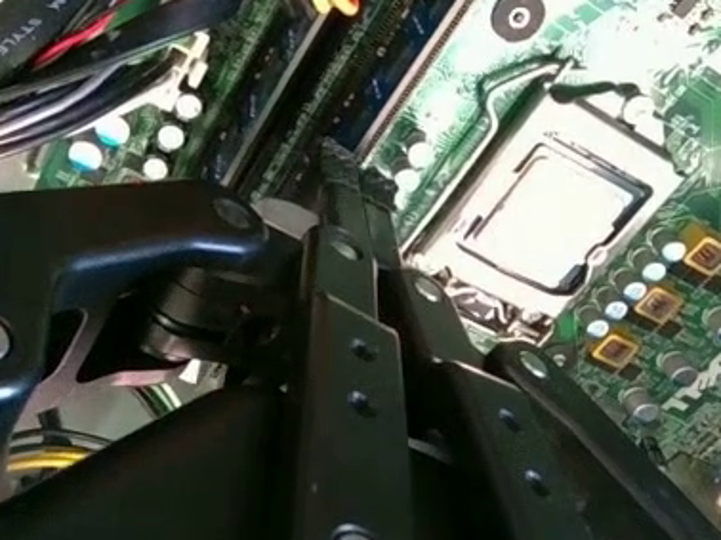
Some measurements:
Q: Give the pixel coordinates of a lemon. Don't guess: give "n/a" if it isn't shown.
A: n/a
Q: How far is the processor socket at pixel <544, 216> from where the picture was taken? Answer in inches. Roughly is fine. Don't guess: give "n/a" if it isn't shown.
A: approximately 8 inches
